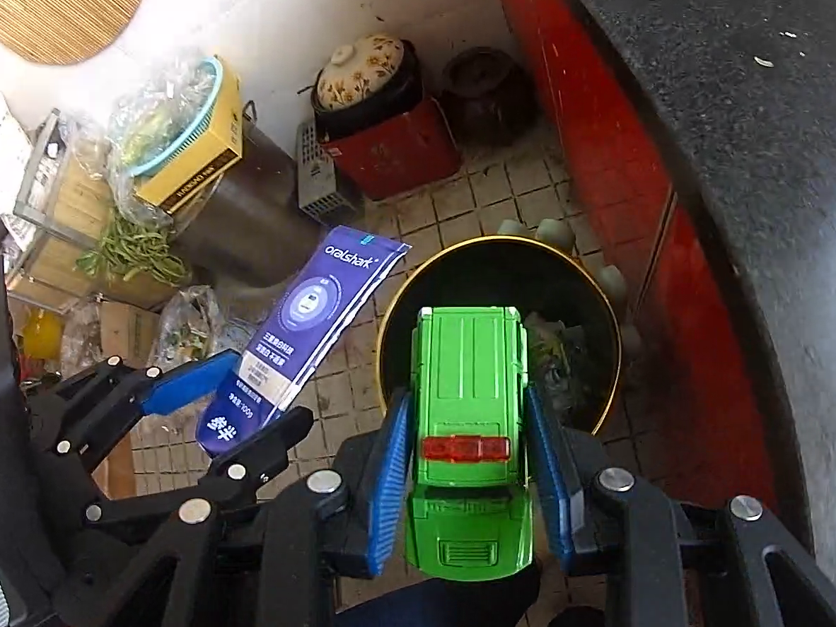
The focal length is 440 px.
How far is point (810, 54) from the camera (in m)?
0.130
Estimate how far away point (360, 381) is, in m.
0.975
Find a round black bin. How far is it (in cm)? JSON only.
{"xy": [517, 272], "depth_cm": 51.4}
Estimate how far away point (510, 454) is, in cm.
10.2
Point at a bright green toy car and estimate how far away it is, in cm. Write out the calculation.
Location: (469, 502)
Edge pixels: (416, 444), (523, 444)
Apparent size = 523 - 416 = 107 px
Actual size ≈ 2.6 cm
Depth = focal length × actual size / apparent size = 440 × 2.6 / 107 = 10.7 cm
